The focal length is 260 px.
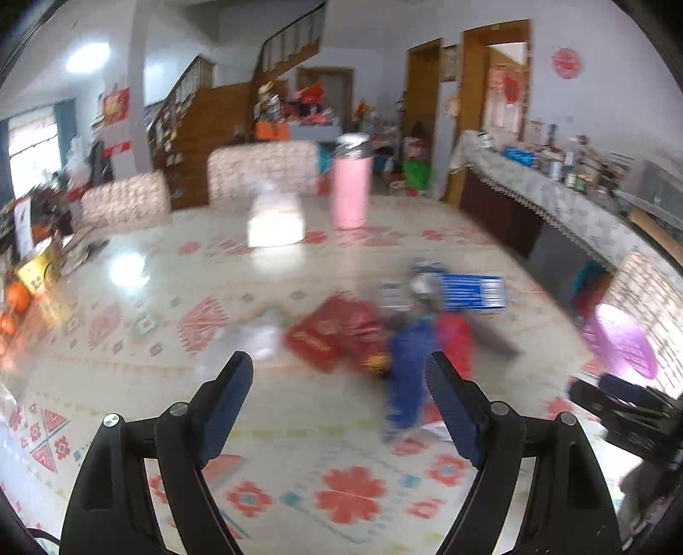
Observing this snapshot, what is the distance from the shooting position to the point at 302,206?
619 millimetres

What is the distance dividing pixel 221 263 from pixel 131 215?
548 mm

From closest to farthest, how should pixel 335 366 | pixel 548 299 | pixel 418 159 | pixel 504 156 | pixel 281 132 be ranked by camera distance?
pixel 335 366 → pixel 548 299 → pixel 504 156 → pixel 281 132 → pixel 418 159

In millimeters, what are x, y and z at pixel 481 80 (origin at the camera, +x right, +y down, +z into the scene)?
(1478, -2134, 1817)

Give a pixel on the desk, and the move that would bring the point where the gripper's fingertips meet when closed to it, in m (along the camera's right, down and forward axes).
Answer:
(128, 299), offset (-0.347, -0.009, 0.198)

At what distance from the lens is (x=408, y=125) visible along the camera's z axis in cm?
328.7

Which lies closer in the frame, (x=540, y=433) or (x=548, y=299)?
(x=540, y=433)

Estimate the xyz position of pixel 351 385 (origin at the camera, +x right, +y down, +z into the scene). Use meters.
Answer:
(0.011, 0.102, 0.249)

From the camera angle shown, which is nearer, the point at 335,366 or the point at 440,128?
the point at 335,366

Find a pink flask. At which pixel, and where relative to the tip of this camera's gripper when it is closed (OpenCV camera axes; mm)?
(351,184), offset (22, -220, 333)

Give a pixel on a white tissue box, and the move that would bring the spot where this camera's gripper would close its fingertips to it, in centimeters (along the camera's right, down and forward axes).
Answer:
(276, 222), offset (-10.9, -14.1, 30.7)

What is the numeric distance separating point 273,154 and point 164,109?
3170 millimetres

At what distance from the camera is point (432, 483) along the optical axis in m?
0.164

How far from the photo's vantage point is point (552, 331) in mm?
302

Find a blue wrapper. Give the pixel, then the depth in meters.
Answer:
(410, 376), 0.210 meters

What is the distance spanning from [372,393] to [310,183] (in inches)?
33.04

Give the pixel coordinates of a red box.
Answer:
(329, 341)

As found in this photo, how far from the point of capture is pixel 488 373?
254mm

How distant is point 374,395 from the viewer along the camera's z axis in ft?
0.789

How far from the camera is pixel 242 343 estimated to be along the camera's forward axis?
0.281 m

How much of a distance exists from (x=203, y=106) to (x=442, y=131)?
3401 mm

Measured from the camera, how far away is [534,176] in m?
0.957

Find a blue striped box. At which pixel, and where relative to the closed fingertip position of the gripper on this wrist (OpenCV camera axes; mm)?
(474, 293), offset (174, -23, 178)
